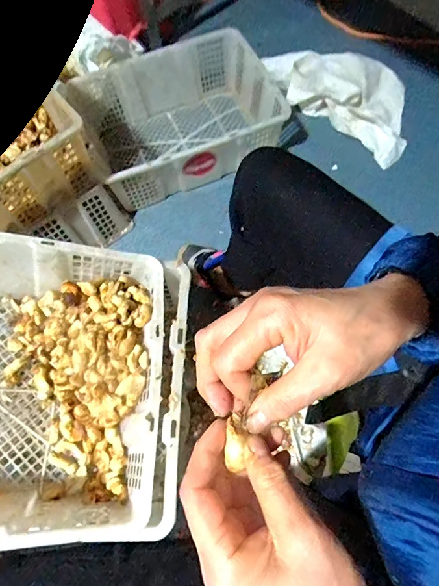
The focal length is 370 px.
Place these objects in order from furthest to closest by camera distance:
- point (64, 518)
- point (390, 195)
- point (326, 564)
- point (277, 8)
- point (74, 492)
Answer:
point (277, 8) → point (390, 195) → point (74, 492) → point (64, 518) → point (326, 564)

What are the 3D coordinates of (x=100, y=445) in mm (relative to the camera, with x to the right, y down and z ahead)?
(-174, 224, 543)

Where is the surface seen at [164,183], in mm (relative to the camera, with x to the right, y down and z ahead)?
(-134, -268, 908)

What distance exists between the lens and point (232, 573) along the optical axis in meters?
0.181

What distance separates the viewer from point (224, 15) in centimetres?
150.2

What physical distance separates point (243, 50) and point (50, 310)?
83.1cm

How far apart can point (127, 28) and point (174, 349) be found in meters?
1.013

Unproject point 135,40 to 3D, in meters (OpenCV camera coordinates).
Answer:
(-0.237, -0.710, 1.045)

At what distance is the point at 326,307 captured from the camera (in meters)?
0.209

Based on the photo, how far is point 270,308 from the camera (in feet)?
0.678

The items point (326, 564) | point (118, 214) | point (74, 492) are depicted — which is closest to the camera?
point (326, 564)

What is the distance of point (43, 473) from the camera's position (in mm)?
532

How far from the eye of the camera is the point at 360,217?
0.414 meters

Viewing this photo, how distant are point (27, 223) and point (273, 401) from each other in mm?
713

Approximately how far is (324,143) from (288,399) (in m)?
0.972

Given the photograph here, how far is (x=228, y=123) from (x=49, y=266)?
72.8 centimetres

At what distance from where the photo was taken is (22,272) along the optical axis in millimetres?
543

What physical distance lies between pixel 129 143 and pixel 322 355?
3.329ft

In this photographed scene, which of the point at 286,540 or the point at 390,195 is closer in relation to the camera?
the point at 286,540

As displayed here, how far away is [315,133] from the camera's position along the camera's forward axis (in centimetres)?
102.2

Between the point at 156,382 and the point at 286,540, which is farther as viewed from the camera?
the point at 156,382

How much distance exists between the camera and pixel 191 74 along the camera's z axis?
1010mm
